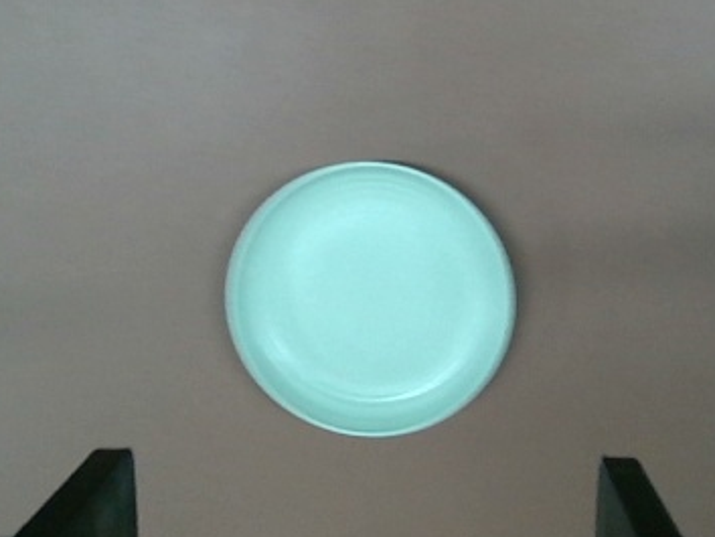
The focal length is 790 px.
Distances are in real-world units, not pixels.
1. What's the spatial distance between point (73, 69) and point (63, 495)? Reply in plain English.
Around 48.3 centimeters.
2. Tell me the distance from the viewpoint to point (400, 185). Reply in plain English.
55.1 centimeters.
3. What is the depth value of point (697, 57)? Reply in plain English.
It's roughly 51.9 centimeters from the lens.
